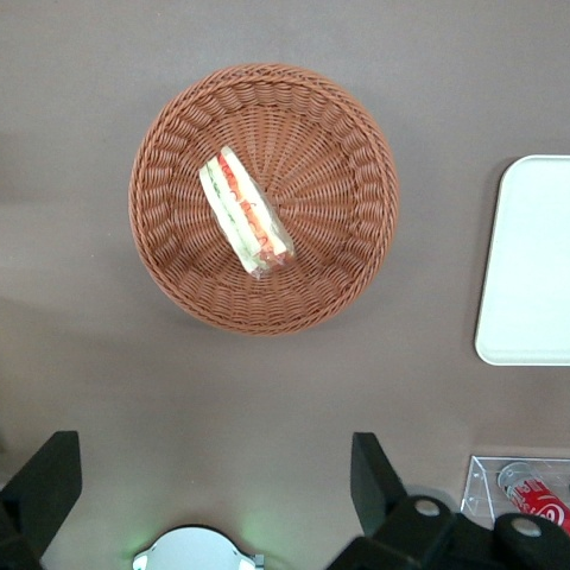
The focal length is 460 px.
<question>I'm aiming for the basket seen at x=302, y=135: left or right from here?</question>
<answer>Pretty sure it's right.</answer>
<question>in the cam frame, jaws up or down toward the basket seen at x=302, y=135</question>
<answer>Up, as the camera sees it.</answer>
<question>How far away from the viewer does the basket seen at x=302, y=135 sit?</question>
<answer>That's 51.9 cm.</answer>
